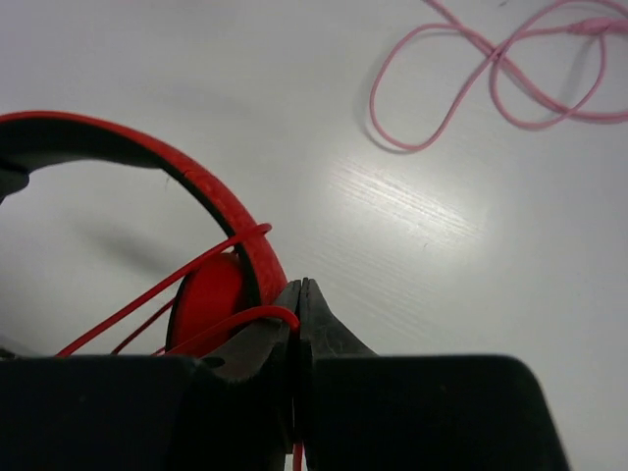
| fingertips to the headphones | 28 millimetres |
